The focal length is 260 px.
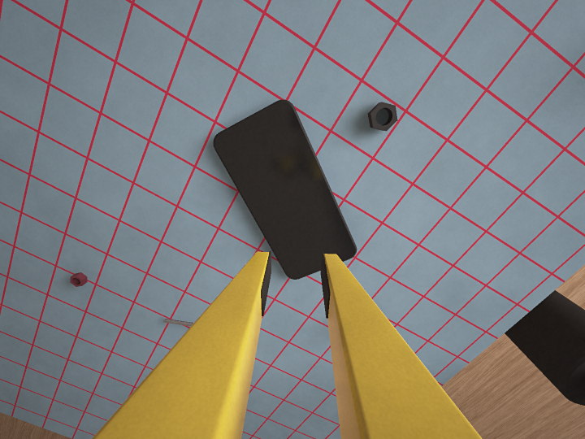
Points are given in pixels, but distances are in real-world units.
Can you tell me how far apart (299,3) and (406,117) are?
0.117m

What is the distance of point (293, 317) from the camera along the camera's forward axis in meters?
0.288

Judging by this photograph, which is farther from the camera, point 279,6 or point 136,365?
point 136,365

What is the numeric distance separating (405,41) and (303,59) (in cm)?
7.7

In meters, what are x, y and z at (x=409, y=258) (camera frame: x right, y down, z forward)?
(0.116, 0.039, 0.257)

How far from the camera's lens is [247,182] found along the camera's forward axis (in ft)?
0.747

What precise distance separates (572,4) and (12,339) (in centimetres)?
62.8

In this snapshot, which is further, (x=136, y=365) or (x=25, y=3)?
(x=136, y=365)

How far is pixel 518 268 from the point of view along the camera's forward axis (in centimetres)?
25.7

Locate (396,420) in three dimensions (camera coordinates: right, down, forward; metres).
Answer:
(0.021, 0.040, 0.051)

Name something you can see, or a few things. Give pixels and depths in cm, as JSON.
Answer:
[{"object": "nut", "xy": [391, 116], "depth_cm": 20.6}, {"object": "phone", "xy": [285, 189], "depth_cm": 22.8}, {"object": "hex key", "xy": [178, 322], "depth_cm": 29.3}]

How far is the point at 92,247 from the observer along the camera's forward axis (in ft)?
0.874

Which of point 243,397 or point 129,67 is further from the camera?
point 129,67

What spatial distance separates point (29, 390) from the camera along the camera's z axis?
34.8 centimetres

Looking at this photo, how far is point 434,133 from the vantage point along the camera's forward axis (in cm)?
21.6

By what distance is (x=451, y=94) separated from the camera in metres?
0.205

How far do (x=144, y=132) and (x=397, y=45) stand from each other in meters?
0.216

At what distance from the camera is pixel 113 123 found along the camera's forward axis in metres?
0.222
